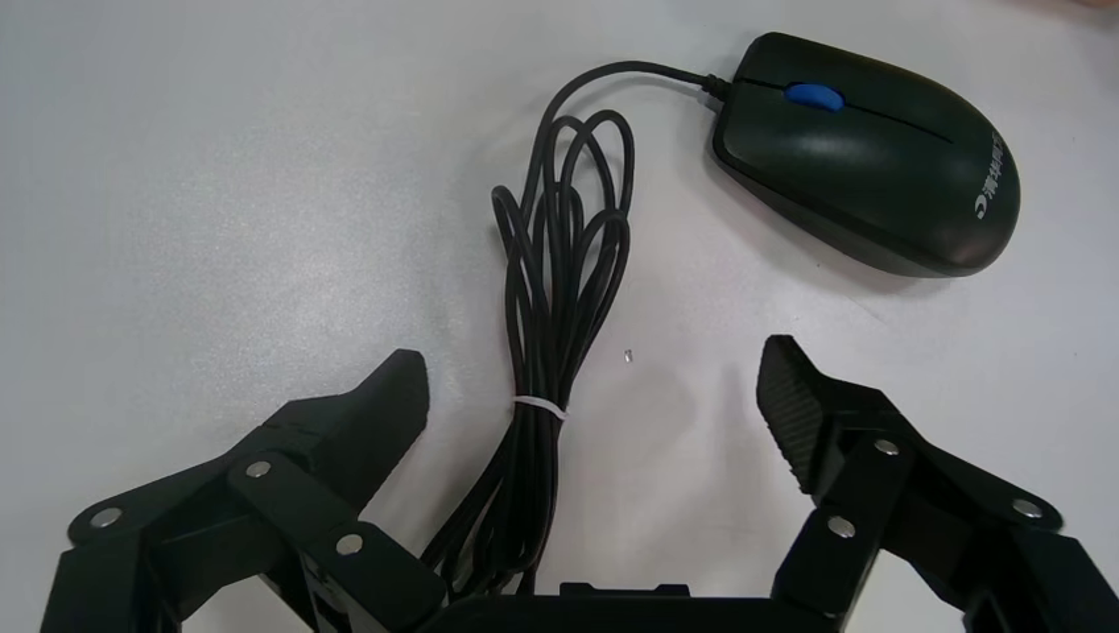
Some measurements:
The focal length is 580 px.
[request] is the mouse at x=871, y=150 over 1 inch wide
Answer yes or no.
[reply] yes
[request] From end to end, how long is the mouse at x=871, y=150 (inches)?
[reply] 4.3
